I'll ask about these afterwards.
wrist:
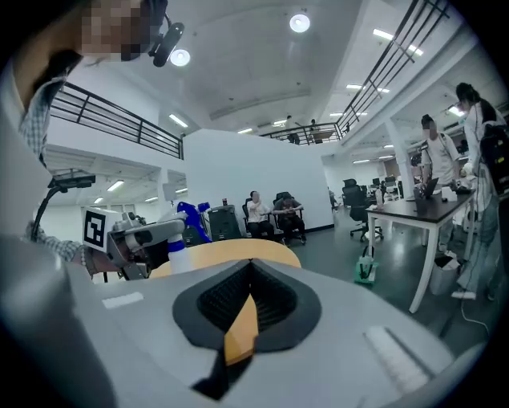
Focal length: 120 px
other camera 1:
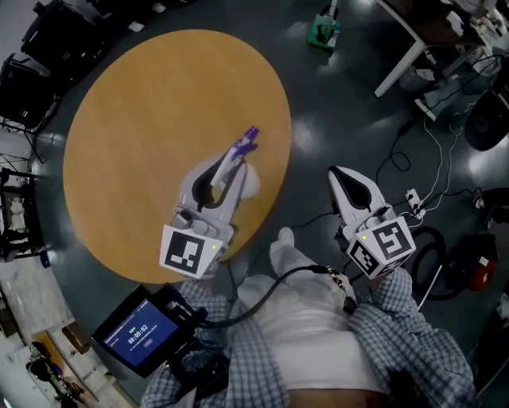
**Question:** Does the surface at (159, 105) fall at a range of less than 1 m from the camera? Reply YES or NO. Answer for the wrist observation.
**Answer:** NO

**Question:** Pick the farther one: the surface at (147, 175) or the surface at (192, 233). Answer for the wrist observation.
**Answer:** the surface at (147, 175)

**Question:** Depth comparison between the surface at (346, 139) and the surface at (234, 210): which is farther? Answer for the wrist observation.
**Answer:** the surface at (346, 139)

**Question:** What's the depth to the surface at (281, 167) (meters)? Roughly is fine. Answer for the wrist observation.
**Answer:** 2.5 m

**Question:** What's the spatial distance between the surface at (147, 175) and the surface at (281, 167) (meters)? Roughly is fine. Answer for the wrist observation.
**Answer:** 3.5 m

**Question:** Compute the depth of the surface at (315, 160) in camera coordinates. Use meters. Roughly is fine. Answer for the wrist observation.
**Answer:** 2.5 m

